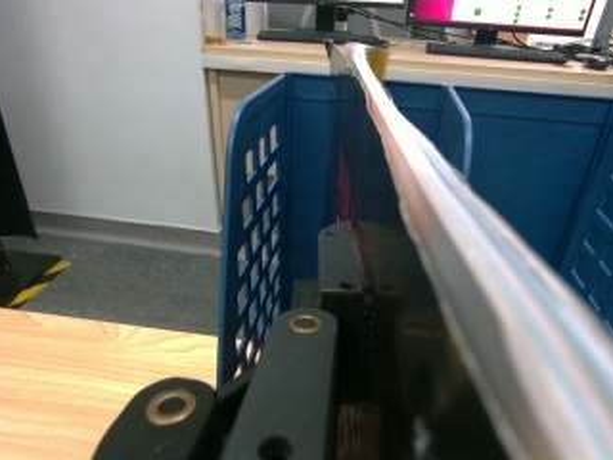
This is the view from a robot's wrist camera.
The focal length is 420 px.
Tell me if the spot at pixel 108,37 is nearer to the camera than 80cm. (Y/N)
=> N.
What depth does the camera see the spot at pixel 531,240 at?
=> Looking through the camera, the spot at pixel 531,240 is about 23.2cm away.
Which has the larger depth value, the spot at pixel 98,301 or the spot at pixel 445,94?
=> Of the pair the spot at pixel 98,301 and the spot at pixel 445,94, the one farther out is the spot at pixel 98,301.
